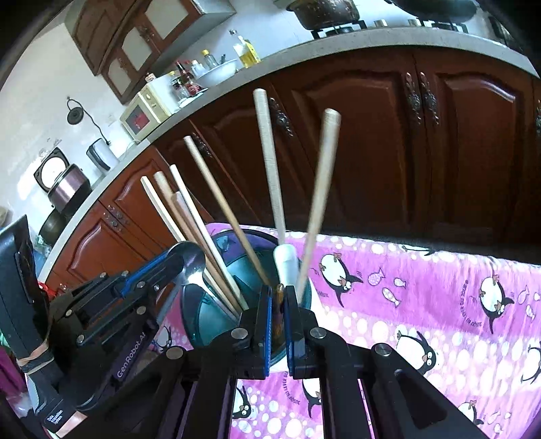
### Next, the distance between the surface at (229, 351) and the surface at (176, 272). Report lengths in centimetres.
10.1 centimetres

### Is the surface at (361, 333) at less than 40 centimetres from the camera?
yes

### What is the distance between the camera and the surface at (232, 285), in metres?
0.188 metres

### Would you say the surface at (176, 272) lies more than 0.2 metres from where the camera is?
no

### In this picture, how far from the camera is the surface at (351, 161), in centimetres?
58.6 centimetres

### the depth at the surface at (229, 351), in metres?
0.068 metres

